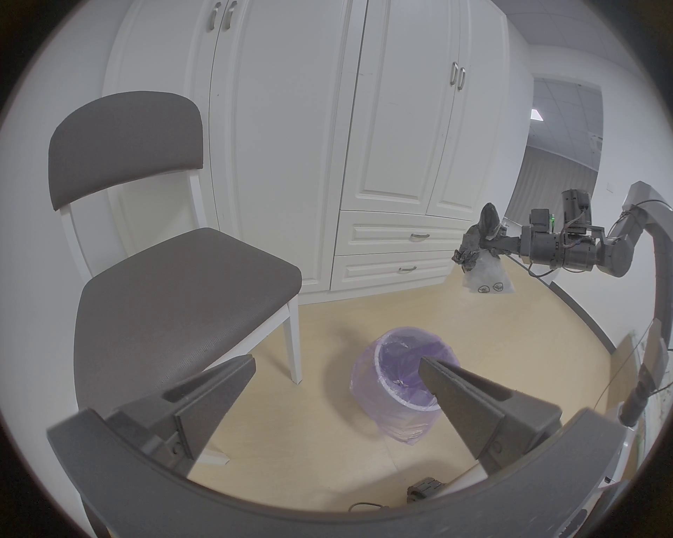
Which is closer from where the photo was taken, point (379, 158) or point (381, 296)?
point (379, 158)

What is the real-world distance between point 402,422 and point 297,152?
0.724m

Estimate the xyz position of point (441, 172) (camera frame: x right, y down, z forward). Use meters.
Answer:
(0.431, -0.400, 0.626)

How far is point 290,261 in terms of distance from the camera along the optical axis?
26.21 inches

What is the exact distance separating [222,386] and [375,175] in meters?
0.655

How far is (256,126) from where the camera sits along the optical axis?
0.385m

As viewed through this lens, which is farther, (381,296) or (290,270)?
(381,296)

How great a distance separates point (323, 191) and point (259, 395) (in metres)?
0.679

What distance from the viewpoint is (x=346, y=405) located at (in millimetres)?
485

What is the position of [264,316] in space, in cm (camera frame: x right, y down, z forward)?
(-9.7, 6.3, 23.2)

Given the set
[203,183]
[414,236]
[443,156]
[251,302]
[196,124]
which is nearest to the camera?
[251,302]

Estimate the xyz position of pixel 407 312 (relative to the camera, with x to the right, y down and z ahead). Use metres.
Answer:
(0.357, 0.212, 0.863)

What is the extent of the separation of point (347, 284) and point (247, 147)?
0.651 metres

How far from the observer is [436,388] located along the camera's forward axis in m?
0.069

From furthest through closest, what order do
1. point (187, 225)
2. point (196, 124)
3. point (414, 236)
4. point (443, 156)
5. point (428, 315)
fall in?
1. point (428, 315)
2. point (414, 236)
3. point (443, 156)
4. point (187, 225)
5. point (196, 124)

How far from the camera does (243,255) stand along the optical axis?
0.324m

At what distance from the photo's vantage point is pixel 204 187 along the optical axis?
42.9cm

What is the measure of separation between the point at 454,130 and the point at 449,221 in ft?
1.366

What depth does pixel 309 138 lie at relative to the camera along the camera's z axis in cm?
44.6

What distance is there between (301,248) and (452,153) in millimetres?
727

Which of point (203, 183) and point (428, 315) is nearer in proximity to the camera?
point (203, 183)

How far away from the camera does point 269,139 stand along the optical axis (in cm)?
41.7

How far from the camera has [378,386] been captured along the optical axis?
343 millimetres
